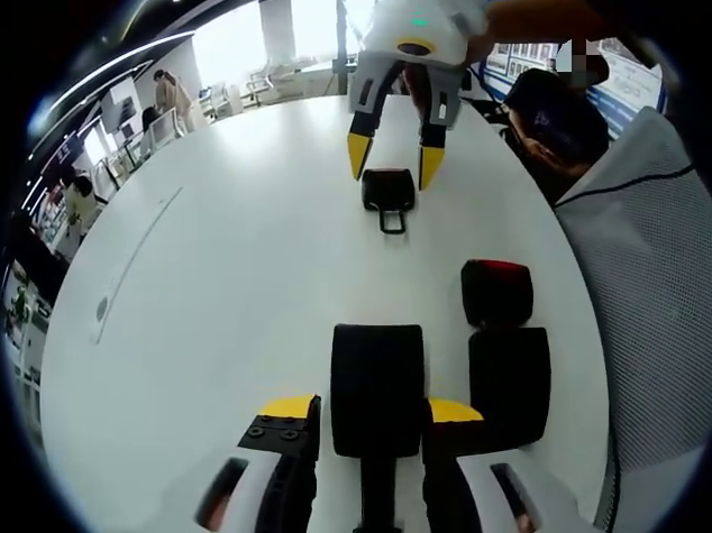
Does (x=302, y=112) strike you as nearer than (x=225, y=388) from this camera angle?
No

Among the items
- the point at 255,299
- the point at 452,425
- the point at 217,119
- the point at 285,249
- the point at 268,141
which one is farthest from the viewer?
the point at 217,119

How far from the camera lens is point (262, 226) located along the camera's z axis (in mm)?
220

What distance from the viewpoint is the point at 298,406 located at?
80 mm

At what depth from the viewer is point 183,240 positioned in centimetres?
22.3

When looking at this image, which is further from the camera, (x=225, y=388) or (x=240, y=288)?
(x=240, y=288)

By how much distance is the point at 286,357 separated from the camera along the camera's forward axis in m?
0.144

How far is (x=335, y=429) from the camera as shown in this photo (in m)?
0.095

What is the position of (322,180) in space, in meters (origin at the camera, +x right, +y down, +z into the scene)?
(-0.038, -0.099, 0.258)

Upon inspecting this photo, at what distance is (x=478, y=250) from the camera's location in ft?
0.612

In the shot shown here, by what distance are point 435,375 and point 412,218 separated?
0.139 metres

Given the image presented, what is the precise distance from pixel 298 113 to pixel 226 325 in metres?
0.482

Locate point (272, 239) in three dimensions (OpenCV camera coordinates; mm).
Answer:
(-76, -25, 207)

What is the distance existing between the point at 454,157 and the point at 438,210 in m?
0.129

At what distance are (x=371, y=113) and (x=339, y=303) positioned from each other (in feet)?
0.540

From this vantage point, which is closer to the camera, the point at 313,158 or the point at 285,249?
the point at 285,249

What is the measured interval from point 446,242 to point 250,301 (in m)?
0.167

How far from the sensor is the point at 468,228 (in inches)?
7.96

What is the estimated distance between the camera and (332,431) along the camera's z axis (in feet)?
0.315

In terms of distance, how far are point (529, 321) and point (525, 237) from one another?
9.5 centimetres

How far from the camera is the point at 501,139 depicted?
1.116ft

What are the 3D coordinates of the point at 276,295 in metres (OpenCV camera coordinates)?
(-0.060, 0.022, 0.172)

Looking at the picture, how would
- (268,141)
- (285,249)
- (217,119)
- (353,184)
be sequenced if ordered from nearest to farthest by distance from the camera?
(285,249), (353,184), (268,141), (217,119)
